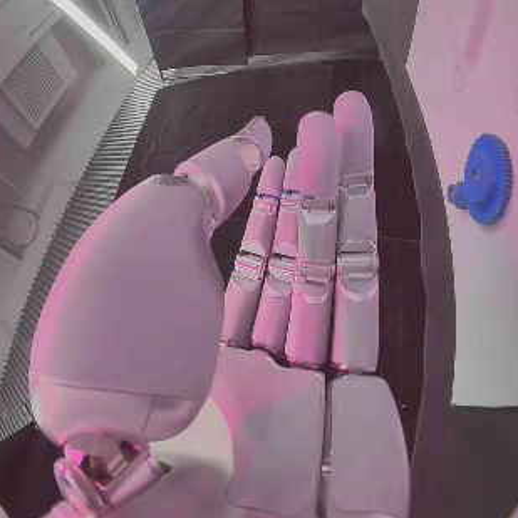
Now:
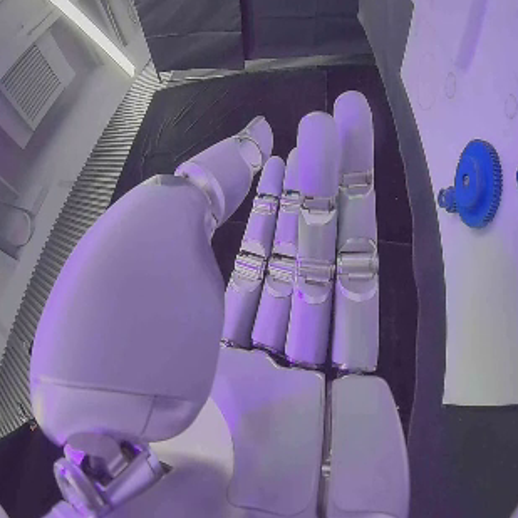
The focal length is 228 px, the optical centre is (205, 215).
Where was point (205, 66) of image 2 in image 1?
[207, 63]
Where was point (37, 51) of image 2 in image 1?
[39, 51]
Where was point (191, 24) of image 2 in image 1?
[194, 21]
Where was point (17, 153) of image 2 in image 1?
[21, 153]
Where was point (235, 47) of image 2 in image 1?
[238, 44]
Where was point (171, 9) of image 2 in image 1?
[173, 6]
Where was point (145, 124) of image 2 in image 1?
[147, 123]
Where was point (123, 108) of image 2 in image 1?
[126, 106]
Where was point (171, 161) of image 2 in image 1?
[174, 160]
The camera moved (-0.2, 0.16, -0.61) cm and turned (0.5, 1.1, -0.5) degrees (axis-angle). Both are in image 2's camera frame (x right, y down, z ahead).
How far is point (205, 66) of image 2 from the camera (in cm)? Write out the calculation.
Match in image 1: (207, 63)
Lens distortion: too large to triangulate
Depth ≈ 130.9 cm
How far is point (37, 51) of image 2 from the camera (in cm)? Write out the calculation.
Match in image 1: (39, 51)
Lens distortion: too large to triangulate
Depth ≈ 147.4 cm
